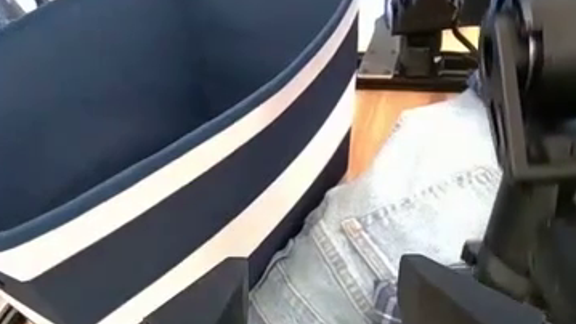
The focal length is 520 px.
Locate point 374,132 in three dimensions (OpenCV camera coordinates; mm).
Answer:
(117, -40, 721)

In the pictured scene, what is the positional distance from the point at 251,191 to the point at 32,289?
0.566 ft

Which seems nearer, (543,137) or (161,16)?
(543,137)

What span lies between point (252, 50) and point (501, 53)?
1.358 ft

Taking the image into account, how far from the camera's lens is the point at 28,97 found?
19.84 inches

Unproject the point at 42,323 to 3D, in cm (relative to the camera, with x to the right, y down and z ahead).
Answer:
(-17.9, 11.8, 36.3)

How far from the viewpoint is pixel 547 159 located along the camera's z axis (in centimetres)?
21.0

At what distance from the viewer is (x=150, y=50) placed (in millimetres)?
607

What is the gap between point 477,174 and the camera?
48.3 centimetres

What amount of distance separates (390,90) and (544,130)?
58.8cm

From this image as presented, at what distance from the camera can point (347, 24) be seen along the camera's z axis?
17.78 inches

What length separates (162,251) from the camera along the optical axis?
1.149ft

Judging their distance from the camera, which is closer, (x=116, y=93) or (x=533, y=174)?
(x=533, y=174)

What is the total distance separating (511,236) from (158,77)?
0.491 meters

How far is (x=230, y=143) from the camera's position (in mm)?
345

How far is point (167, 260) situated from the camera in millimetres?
360
